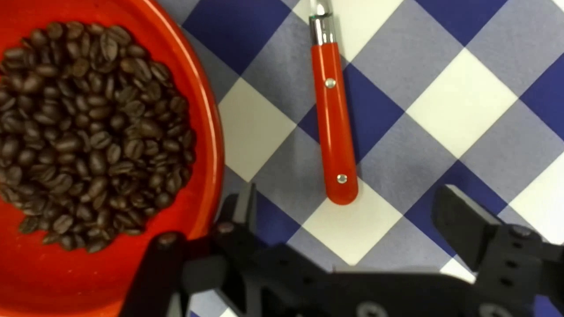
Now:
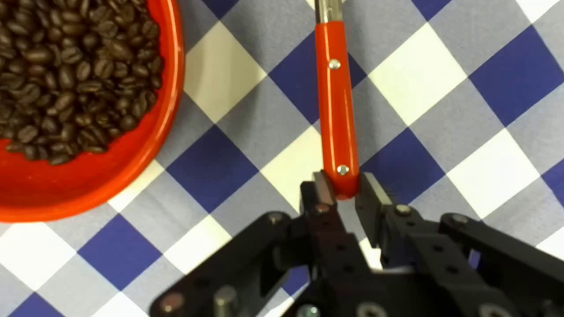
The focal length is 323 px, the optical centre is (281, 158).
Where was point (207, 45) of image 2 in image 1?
[231, 102]
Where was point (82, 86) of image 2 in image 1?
[113, 169]
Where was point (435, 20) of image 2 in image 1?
[472, 44]
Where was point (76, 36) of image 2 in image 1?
[103, 119]
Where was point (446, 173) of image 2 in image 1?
[507, 203]
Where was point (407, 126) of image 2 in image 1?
[457, 158]
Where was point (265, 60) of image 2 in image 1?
[293, 111]
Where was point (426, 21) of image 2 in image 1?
[463, 46]
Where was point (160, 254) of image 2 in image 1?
out of view
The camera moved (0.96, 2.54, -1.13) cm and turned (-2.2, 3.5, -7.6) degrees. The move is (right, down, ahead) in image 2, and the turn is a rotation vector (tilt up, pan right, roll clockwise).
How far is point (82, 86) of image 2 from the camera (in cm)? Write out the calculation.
In image 1: (113, 169)
Lens distortion: small
With the camera's turn undone = (113, 169) rotated by (2.2, -3.5, 7.6) degrees = (88, 132)
Disparity in y = 132 − 86 = 46 px
Pixels from centre = 132 − 158 = -26 px
Depth = (focal length × move down − pixels from centre × move ahead) / disparity = (323 × 2.54 − (-26) × (-1.13)) / 46 = (820.42 − 29.38) / 46 = 791.04 / 46 = 17.2 cm
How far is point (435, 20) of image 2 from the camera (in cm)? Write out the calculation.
In image 1: (472, 44)
Lens distortion: small
With the camera's turn undone = (472, 44) rotated by (2.2, -3.5, 7.6) degrees = (462, 59)
Disparity in y = 59 − 20 = 39 px
Pixels from centre = 59 − 158 = -99 px
Depth = (focal length × move down − pixels from centre × move ahead) / disparity = (323 × 2.54 − (-99) × (-1.13)) / 39 = (820.42 − 111.87) / 39 = 708.55 / 39 = 18.2 cm
